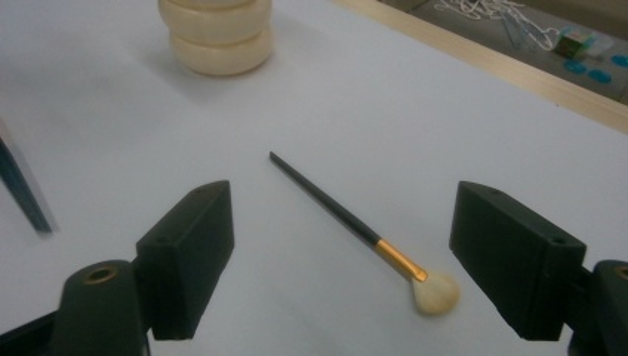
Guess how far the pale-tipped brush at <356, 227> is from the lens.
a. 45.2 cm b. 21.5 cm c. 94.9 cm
b
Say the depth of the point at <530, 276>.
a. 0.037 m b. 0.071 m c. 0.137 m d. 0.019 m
b
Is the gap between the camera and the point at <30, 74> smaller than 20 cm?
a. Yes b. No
b
